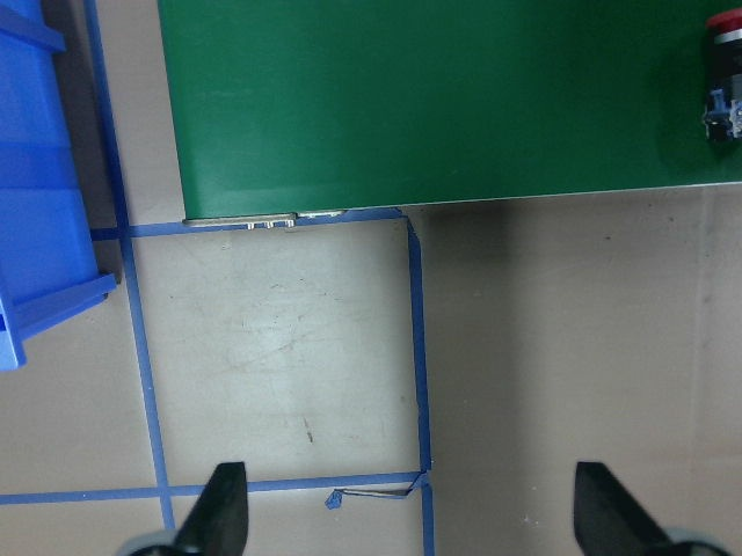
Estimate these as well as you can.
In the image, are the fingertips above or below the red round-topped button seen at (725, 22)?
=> Below.
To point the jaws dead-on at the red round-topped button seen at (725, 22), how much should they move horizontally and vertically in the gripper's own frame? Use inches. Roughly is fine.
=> Right: 8 in and up: 8 in.
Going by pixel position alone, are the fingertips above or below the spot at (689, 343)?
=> Below.
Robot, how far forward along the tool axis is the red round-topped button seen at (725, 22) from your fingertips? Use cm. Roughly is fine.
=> ~21 cm.
